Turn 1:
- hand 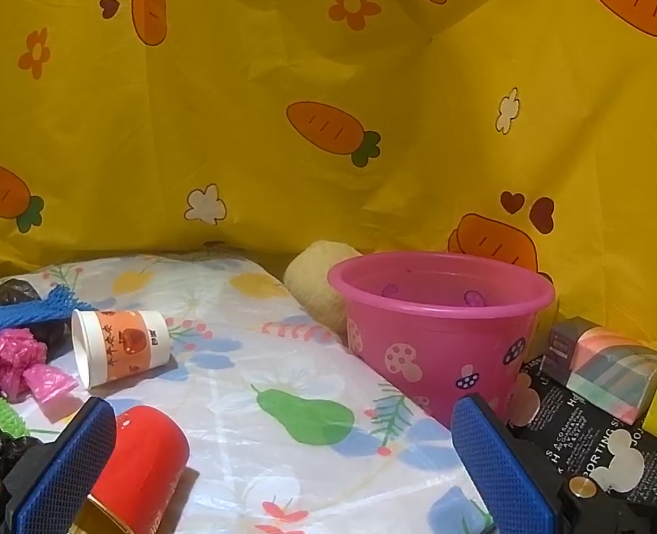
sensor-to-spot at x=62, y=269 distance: 21.1 inches
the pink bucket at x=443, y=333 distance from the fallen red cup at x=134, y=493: 10.3 inches
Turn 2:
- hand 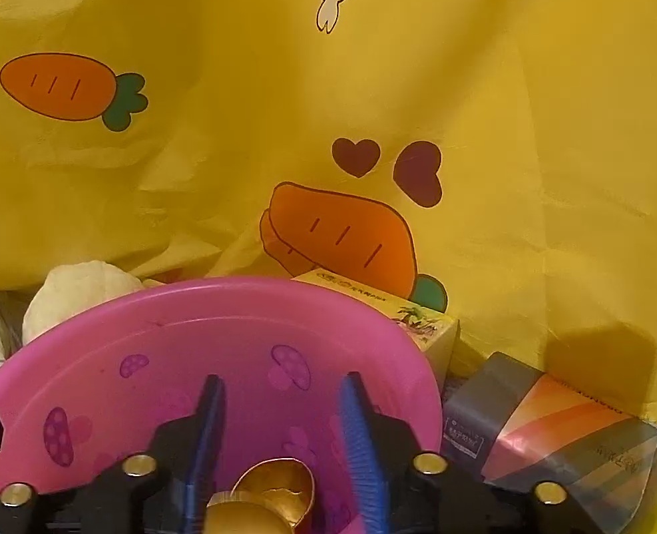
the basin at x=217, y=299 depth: 11.0 inches
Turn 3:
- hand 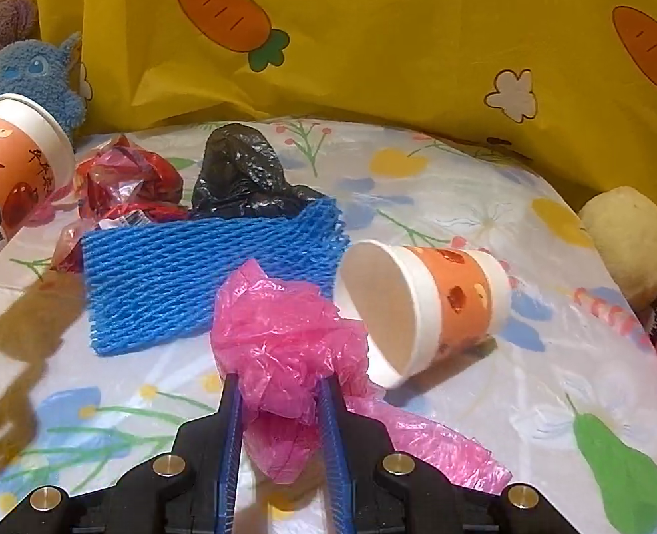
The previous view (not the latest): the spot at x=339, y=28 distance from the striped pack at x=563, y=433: 12.3 inches
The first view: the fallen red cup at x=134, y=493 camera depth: 6.6 inches
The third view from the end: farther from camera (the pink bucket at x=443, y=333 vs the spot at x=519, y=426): the spot at x=519, y=426
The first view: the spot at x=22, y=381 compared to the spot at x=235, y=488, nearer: the spot at x=235, y=488
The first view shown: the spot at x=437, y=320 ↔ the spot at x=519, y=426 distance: 9.8 inches
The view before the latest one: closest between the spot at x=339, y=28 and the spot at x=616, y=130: the spot at x=616, y=130
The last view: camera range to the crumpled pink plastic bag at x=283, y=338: 4.5 inches
